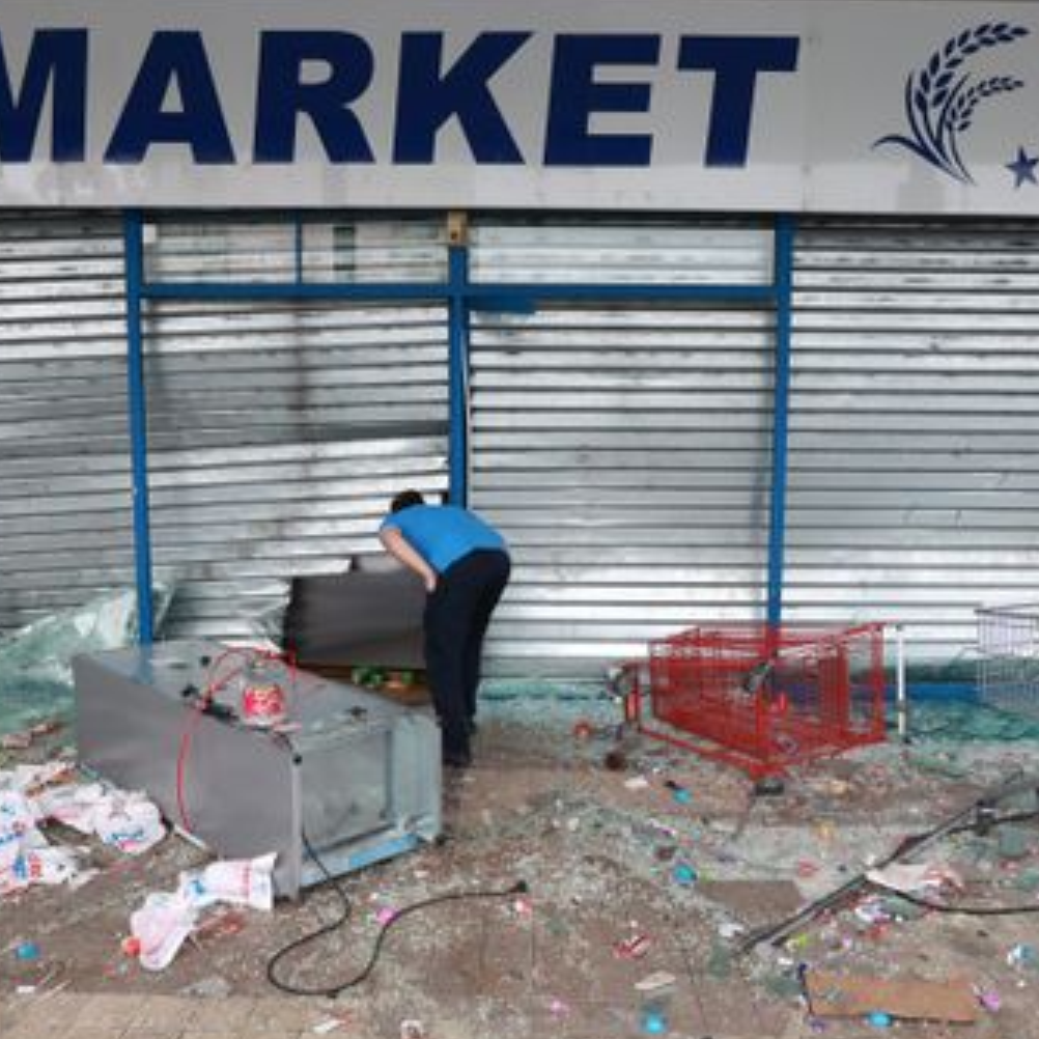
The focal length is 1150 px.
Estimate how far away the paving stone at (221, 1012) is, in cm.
374.4
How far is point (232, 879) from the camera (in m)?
4.418
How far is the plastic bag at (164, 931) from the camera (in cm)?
419.7
